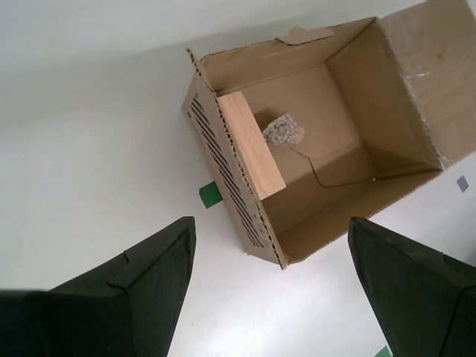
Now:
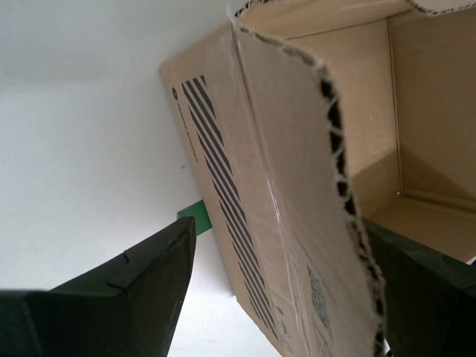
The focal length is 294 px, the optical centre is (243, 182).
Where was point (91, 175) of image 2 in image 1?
[148, 165]
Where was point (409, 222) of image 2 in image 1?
[375, 191]
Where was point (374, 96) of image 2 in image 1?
[329, 109]
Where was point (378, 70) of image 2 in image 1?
[327, 93]
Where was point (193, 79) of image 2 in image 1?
[194, 99]
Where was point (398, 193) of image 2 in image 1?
[374, 179]
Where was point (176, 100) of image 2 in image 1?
[190, 118]
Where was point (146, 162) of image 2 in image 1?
[177, 157]
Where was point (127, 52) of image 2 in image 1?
[164, 100]
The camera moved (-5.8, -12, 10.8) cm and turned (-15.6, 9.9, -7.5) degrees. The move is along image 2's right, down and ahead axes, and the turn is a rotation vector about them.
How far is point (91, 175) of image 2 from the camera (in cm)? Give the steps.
Same point in image 1: (148, 165)
Lens distortion: small
With the camera's turn undone = (148, 165) rotated by (15.6, -9.9, 7.5) degrees = (89, 58)
Disparity in y = 58 - 175 = -117 px
Pixels from centre = 58 - 182 = -124 px
Depth = (focal length · move down - pixels from centre · move ahead) / disparity = (294 · (-12) - (-124) · 10.8) / (-117) = (-3528 - (-1339.2)) / (-117) = -2188.8 / (-117) = 18.7 cm
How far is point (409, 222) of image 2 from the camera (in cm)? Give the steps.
Same point in image 1: (375, 191)
Lens distortion: small
With the camera's turn undone = (375, 191) rotated by (15.6, -9.9, 7.5) degrees = (323, 125)
Disparity in y = 125 - 222 = -97 px
Pixels from centre = 125 - 182 = -57 px
Depth = (focal length · move down - pixels from centre · move ahead) / disparity = (294 · (-12) - (-57) · 10.8) / (-97) = (-3528 - (-615.6)) / (-97) = -2912.4 / (-97) = 30.0 cm
